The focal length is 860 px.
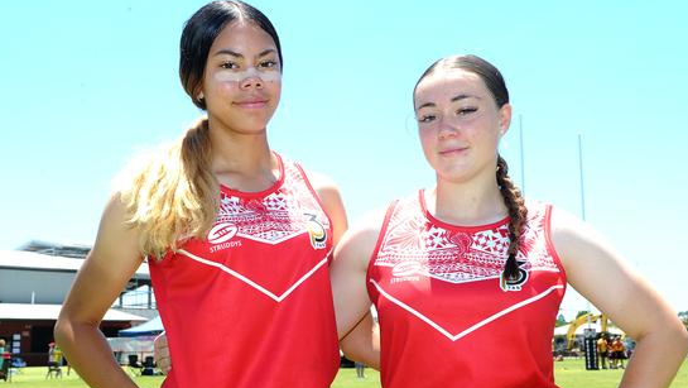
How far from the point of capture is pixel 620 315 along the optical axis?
2.77 m

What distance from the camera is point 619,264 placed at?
278 centimetres

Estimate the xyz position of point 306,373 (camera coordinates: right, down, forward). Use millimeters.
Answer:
(-126, 596, 2845)

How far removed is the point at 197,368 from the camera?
2.78 m

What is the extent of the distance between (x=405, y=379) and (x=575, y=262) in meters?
0.68

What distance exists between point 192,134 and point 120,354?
41.2 metres

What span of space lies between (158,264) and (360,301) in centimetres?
74

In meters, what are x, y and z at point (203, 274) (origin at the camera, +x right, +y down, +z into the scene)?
(-0.46, 0.26, 2.81)

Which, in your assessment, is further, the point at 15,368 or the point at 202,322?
the point at 15,368

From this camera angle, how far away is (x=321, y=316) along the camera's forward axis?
9.68 feet

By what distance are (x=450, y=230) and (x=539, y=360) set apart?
53 centimetres

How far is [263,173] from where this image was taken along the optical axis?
10.4 ft

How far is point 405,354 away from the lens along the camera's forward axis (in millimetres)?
2771

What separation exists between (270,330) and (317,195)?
2.19 feet

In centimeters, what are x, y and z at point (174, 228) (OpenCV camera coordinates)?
(-55, 11, 278)

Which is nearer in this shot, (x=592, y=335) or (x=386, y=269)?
(x=386, y=269)

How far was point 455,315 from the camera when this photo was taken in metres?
2.70

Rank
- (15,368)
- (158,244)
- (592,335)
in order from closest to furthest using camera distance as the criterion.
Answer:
(158,244) < (592,335) < (15,368)

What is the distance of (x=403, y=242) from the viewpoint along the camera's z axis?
297 centimetres

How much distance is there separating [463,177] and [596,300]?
607 millimetres

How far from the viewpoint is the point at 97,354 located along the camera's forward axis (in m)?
2.85

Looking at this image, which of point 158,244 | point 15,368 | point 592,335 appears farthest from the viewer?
point 15,368

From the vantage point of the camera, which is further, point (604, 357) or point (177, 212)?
point (604, 357)
